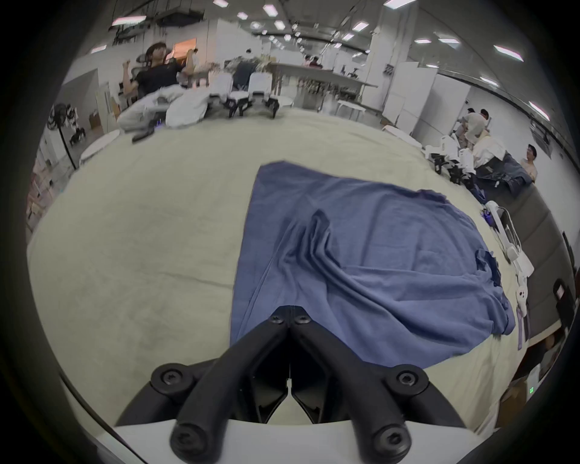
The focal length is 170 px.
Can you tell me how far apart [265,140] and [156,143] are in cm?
33.3

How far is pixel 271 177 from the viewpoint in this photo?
274 mm

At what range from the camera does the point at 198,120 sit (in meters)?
0.462

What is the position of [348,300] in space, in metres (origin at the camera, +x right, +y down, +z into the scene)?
(0.063, 0.075, 0.170)

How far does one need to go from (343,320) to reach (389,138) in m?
0.838

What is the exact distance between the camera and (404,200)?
0.310 m

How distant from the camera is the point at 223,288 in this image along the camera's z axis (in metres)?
0.160

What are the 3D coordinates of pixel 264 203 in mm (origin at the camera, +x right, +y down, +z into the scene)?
(-38, -41, 243)

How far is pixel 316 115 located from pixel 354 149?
1.149 ft

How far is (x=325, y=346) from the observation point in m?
0.065

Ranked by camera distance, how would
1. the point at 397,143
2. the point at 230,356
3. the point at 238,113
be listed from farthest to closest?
1. the point at 397,143
2. the point at 238,113
3. the point at 230,356

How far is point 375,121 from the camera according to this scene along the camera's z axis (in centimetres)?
318.9

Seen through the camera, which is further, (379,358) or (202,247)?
(202,247)

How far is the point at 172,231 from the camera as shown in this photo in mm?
192

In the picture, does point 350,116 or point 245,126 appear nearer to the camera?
point 245,126

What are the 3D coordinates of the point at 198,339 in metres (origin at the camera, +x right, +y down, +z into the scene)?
(-0.086, 0.100, 0.123)

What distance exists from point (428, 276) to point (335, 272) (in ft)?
0.544

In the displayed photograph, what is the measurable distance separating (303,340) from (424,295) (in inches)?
8.48

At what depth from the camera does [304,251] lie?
19.7cm

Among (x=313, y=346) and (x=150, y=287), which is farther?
(x=150, y=287)

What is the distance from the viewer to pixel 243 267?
179 mm

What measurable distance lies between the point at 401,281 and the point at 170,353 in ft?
0.909

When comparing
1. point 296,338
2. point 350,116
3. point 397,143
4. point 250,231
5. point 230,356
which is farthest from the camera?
point 350,116
